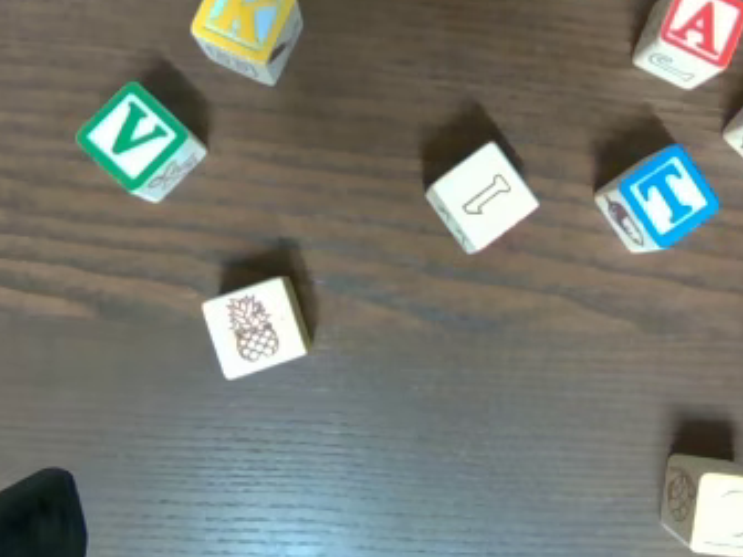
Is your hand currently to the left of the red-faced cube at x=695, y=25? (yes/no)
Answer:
Yes
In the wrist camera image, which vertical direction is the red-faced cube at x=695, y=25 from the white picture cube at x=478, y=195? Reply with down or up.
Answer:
Up
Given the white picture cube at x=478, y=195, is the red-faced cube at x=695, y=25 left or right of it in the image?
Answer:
Right
